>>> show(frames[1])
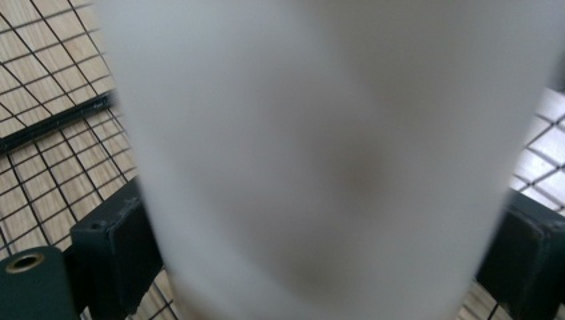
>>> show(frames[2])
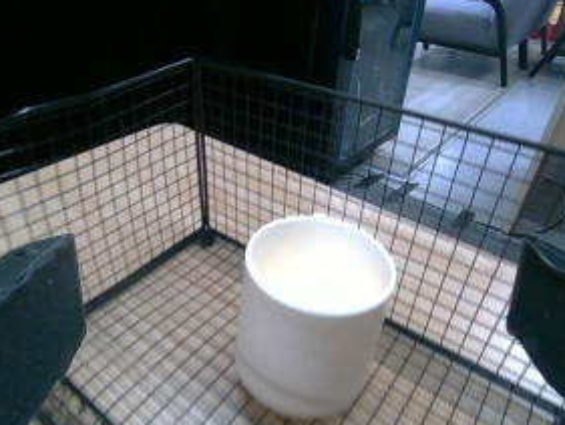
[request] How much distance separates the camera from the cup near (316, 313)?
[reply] roughly 7.9 inches
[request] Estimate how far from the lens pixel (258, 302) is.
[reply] roughly 8.6 inches
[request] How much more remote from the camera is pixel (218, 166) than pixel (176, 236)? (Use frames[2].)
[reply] roughly 4.4 inches
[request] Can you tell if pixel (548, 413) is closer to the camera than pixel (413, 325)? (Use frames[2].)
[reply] yes
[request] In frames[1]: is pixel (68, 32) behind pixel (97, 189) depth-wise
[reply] yes
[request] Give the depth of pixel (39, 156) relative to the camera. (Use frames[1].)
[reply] roughly 5.9 inches
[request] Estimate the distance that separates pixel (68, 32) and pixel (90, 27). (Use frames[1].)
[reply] roughly 0.6 inches
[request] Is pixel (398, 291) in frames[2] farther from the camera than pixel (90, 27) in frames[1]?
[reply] yes
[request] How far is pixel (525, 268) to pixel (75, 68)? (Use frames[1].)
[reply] roughly 9.4 inches
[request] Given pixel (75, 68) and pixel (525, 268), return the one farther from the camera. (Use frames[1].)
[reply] pixel (75, 68)
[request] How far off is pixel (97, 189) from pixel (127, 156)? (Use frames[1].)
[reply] roughly 0.9 inches
